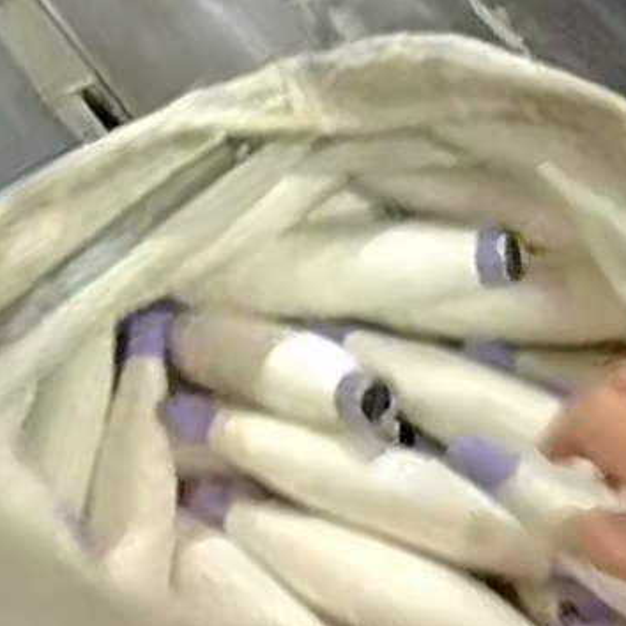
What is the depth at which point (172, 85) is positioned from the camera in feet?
6.766

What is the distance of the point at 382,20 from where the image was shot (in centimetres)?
204.7

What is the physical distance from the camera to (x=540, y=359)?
0.642 metres

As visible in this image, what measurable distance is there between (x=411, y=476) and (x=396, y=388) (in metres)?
0.057

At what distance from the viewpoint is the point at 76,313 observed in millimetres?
582

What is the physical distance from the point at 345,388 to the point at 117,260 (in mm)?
109

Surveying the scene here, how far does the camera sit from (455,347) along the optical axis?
0.650 metres

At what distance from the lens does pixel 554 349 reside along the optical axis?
63.8cm

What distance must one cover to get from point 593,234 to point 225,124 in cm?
15.6

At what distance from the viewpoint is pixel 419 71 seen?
0.575 m

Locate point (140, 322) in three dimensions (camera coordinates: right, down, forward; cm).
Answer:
(-8.2, 0.5, 68.1)

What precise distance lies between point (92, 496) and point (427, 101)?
21.8cm

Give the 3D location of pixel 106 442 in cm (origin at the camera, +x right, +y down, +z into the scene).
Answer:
(-9.1, 5.8, 62.5)

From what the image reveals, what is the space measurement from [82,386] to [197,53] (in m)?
1.521

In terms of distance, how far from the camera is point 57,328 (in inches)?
22.71

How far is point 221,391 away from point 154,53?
60.21 inches

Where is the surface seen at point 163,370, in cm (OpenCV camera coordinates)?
(-6.9, 2.7, 65.5)

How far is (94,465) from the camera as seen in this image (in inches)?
24.36
